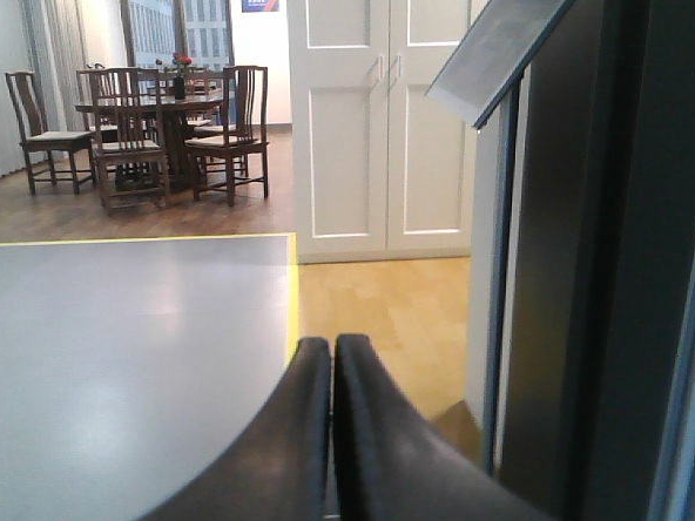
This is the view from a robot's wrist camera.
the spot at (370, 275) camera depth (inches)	110.9
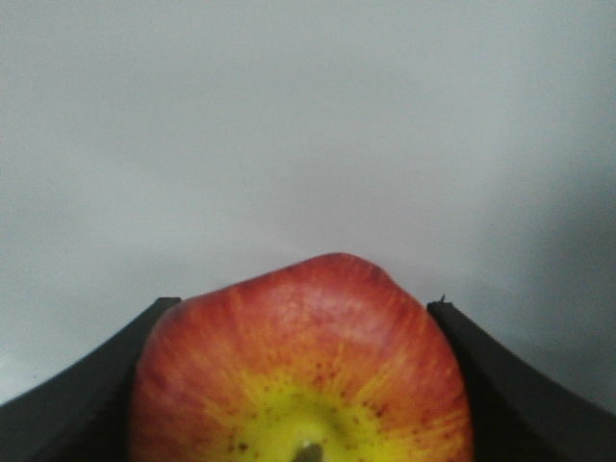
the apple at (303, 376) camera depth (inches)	3.2
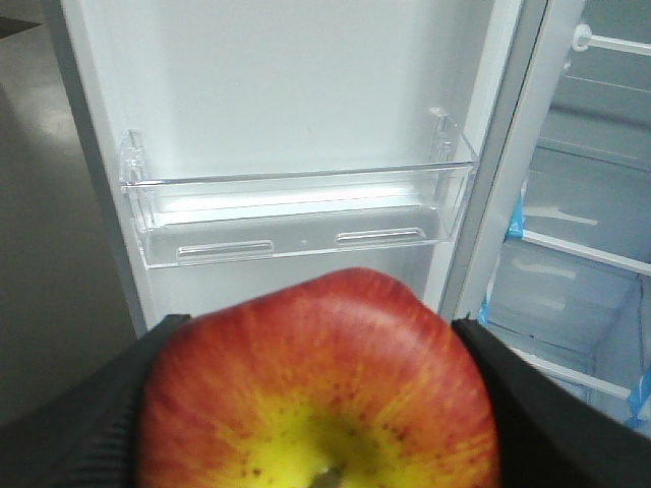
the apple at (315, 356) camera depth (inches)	3.3
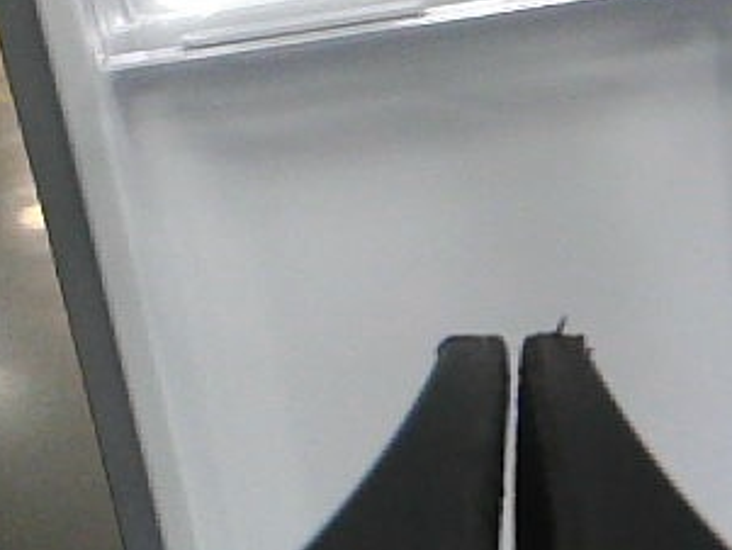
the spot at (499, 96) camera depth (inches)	18.7
